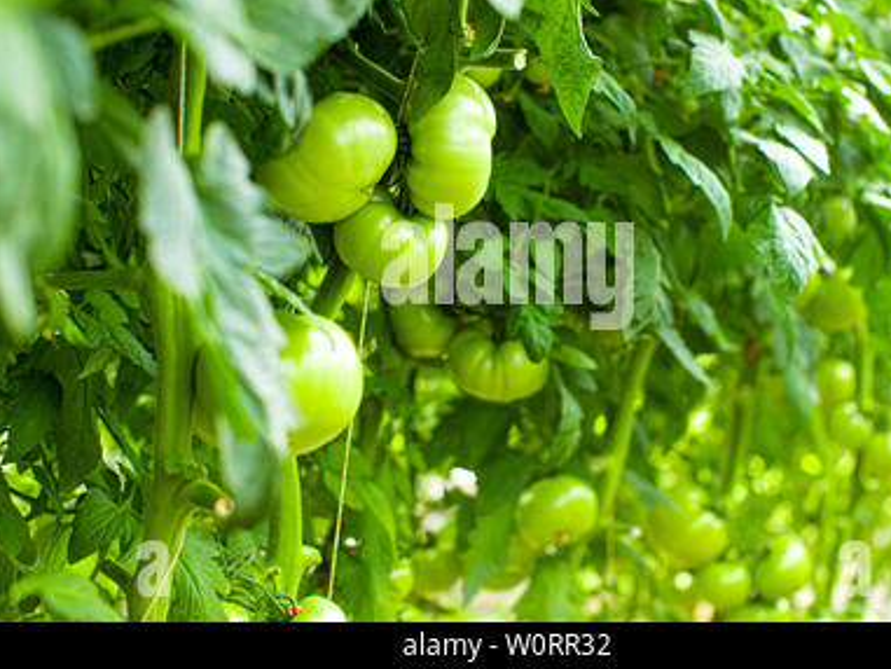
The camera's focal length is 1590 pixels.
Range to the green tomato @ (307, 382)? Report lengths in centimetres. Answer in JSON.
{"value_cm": 75.9}
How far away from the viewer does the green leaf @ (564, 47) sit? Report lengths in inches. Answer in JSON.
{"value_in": 34.5}
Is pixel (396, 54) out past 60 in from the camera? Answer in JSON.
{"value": false}
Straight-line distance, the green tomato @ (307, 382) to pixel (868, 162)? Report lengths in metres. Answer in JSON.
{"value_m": 0.668}
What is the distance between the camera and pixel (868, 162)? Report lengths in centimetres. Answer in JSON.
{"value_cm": 128.2}
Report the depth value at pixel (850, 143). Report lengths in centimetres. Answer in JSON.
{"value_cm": 129.5}
